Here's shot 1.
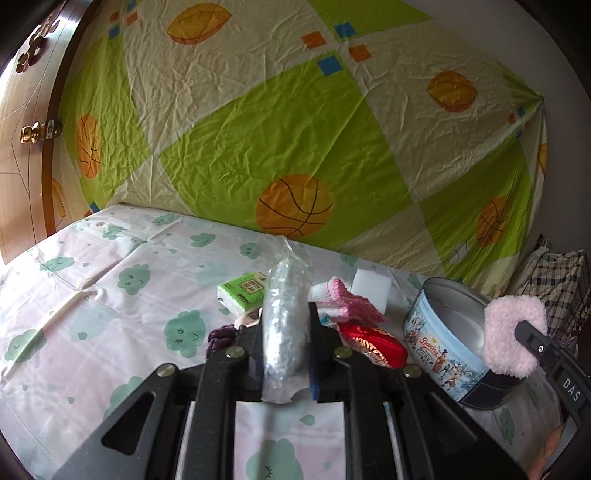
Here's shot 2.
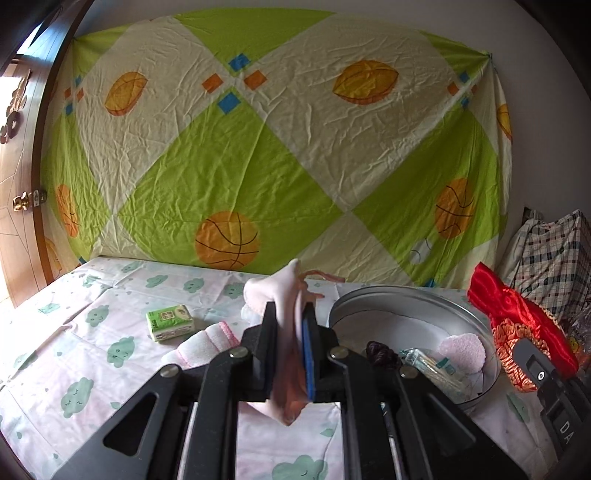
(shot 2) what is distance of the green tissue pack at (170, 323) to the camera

28.5 cm.

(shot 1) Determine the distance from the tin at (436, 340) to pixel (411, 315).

7.9 cm.

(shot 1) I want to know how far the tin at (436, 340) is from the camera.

22.0 cm.

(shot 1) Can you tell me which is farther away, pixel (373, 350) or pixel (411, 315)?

Pixel (411, 315).

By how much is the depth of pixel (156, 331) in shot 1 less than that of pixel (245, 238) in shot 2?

27.9 cm.

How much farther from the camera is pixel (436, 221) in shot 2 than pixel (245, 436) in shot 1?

33.5 cm.

